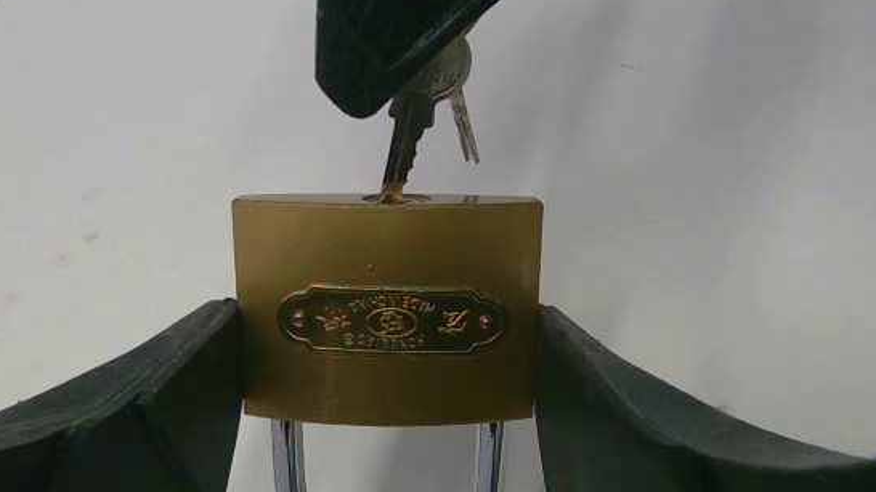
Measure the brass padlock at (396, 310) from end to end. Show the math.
True span ≈ 6.5 cm
Edges: (239, 310), (536, 310)
Apparent span = 536 − 239 = 297 px
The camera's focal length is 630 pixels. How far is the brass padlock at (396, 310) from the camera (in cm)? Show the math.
Distance from the camera = focal length × true span / apparent span = 630 × 6.5 / 297 = 13.8 cm
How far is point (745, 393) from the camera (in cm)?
21.1
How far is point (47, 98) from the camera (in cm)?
39.7
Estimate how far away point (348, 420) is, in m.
0.139
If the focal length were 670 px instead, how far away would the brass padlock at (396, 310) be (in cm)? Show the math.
Distance from the camera = focal length × true span / apparent span = 670 × 6.5 / 297 = 14.7 cm
